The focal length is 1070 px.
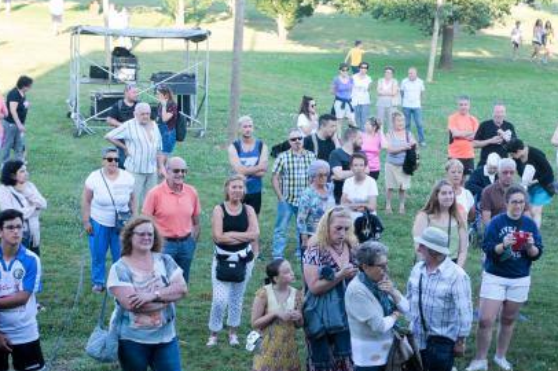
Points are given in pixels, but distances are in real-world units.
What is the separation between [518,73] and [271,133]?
1976cm

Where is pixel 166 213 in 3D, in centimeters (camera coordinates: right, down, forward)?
(-107, 27, 1032)

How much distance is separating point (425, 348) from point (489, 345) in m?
2.92

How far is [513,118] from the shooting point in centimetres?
2750

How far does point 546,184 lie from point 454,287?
5.48 metres

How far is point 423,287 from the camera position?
25.6 ft

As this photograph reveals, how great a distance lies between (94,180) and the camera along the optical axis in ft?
36.8

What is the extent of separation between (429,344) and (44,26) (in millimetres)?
47255

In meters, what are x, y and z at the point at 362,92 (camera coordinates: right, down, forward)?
(1.84, -2.04, 23.70)

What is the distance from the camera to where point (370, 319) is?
7.38 metres

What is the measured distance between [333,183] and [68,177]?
7032 millimetres

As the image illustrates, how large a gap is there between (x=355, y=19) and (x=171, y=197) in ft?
177

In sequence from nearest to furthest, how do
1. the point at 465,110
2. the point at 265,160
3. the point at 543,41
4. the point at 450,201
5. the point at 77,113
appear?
1. the point at 450,201
2. the point at 265,160
3. the point at 465,110
4. the point at 77,113
5. the point at 543,41

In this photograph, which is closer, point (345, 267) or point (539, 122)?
point (345, 267)

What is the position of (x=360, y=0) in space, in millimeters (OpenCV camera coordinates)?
(3119, -7005, 40965)

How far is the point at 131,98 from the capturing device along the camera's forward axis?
55.1 ft

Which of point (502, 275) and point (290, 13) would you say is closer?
point (502, 275)

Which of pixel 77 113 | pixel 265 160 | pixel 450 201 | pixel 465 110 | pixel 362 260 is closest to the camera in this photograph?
pixel 362 260

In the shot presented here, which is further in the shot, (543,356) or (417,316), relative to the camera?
(543,356)

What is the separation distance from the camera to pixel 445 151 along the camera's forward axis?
22.7 m

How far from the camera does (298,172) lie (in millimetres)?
12927

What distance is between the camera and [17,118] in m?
17.7

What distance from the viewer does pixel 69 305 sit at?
11591 millimetres
